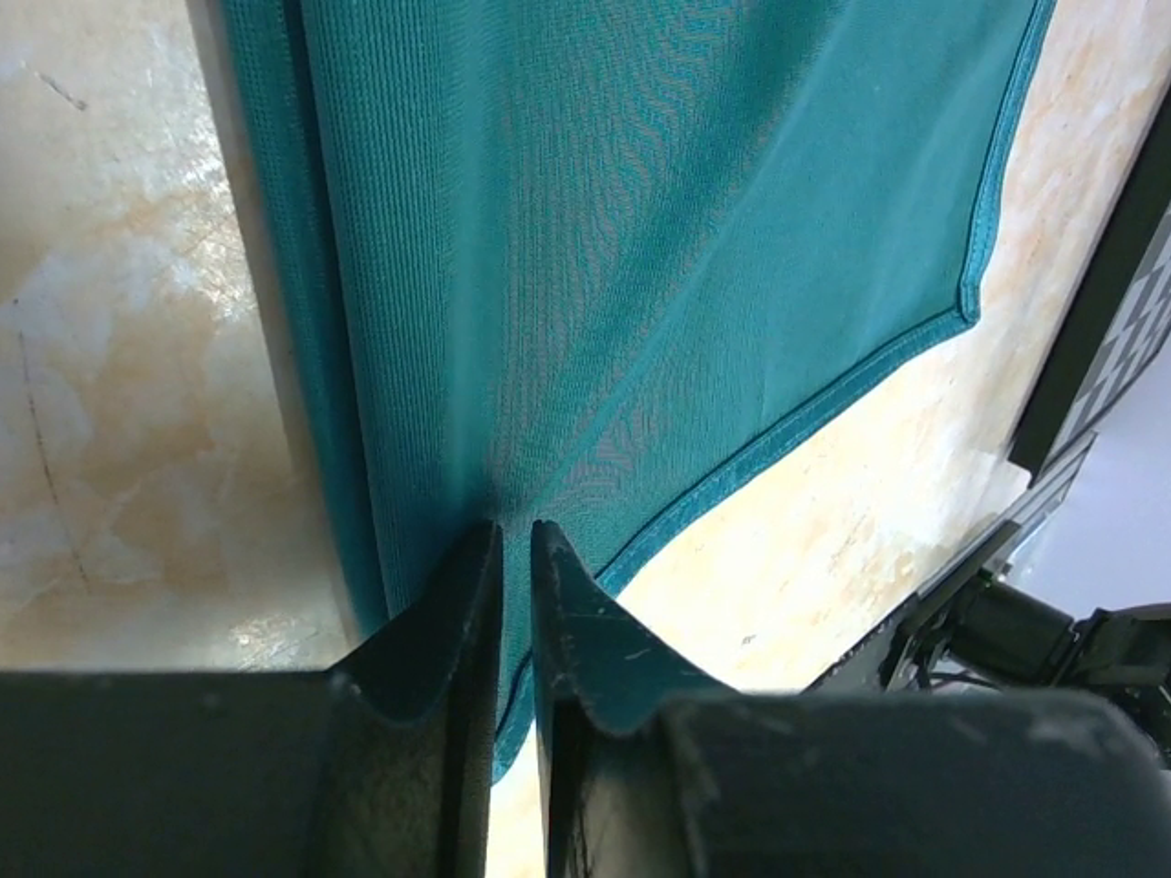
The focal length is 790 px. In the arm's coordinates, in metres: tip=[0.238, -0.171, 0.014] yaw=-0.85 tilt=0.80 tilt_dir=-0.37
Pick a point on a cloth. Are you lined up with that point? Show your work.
Cloth: pixel (633, 205)
Going straight down, the gripper lands at: (508, 537)
Gap right in the picture: about 0.030 m
Gap up in the picture: about 0.057 m
Picture right, in the arm's axes = (cos(yaw), sin(yaw)) = (cos(-0.85), sin(-0.85)) = (0.660, -0.751)
Picture up, in the arm's axes = (-sin(yaw), cos(yaw)) = (0.751, 0.660)
Move = gap right * picture right + gap up * picture up = 0.030 * (0.660, -0.751) + 0.057 * (0.751, 0.660) = (0.063, 0.015) m
Target = tip + move = (0.238, -0.171) + (0.063, 0.015) = (0.301, -0.156) m
Length of the move = sqrt(0.063^2 + 0.015^2) = 0.065 m
Lined up (within 0.02 m)? 0.065 >= 0.02, so no
